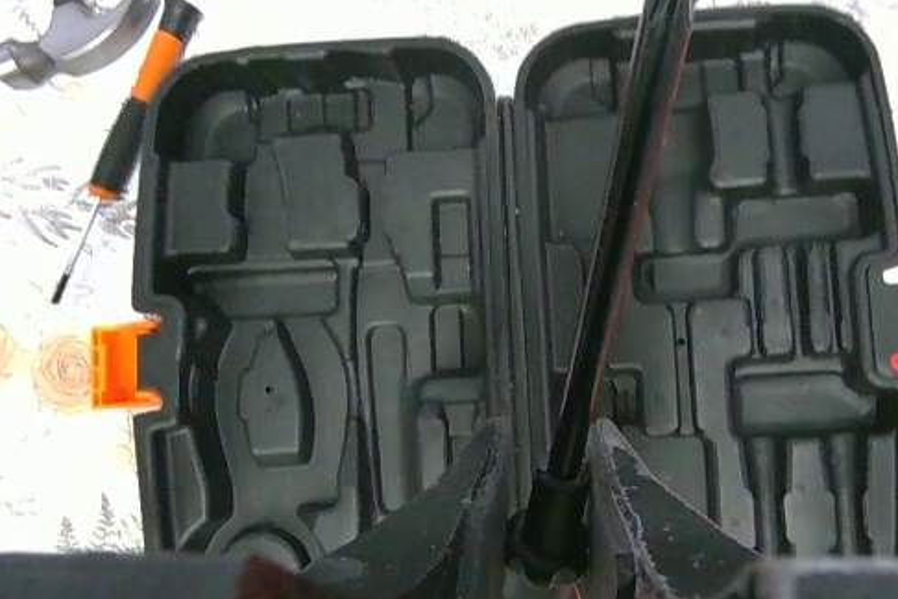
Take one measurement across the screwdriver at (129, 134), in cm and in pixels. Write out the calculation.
True size: about 14.3 cm
Opposite edges: (60, 300), (185, 2)
Apparent size = sqrt((185 - 60)^2 + (300 - 2)^2) = 323 px
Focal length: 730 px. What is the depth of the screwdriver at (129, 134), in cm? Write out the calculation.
Depth = focal length * true size / apparent size = 730 * 14.3 / 323 = 32.3 cm
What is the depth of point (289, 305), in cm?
31.0
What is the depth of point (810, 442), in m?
0.28
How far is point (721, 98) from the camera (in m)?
0.29
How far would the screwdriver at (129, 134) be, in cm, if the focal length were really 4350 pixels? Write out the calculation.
Depth = focal length * true size / apparent size = 4350 * 14.3 / 323 = 192.6 cm
